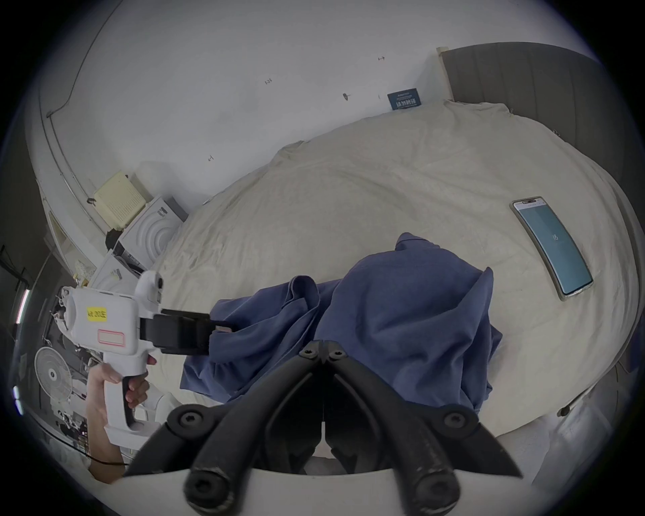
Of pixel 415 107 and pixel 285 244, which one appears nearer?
pixel 285 244

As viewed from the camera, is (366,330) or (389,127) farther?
(389,127)

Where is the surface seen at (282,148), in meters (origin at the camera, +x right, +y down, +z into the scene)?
(-0.217, -0.596, 0.917)

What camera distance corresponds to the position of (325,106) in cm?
83.6

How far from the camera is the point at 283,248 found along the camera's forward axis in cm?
36.1

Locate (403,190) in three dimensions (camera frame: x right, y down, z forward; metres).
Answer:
(0.144, -0.120, 0.304)

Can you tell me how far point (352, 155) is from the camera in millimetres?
507

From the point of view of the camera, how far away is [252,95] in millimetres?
786

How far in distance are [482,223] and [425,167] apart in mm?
181

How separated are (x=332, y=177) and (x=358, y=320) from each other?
1.329ft

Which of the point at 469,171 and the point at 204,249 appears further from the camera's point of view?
the point at 204,249

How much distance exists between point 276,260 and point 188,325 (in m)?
0.202

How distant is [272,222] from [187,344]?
341mm

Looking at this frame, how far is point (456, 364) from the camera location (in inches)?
3.76

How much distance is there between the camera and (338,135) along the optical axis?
750 mm

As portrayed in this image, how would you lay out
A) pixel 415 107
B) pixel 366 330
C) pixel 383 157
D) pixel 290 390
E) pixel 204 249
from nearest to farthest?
pixel 290 390 < pixel 366 330 < pixel 383 157 < pixel 204 249 < pixel 415 107

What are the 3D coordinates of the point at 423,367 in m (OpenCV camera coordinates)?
(0.069, 0.075, 0.105)

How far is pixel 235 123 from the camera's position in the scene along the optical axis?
2.983 feet

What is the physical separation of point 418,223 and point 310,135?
3.268 ft

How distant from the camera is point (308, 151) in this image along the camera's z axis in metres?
0.751

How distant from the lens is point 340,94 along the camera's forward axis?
781 millimetres

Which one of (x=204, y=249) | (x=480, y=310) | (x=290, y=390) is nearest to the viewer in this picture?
(x=290, y=390)

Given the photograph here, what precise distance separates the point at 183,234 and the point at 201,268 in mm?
657
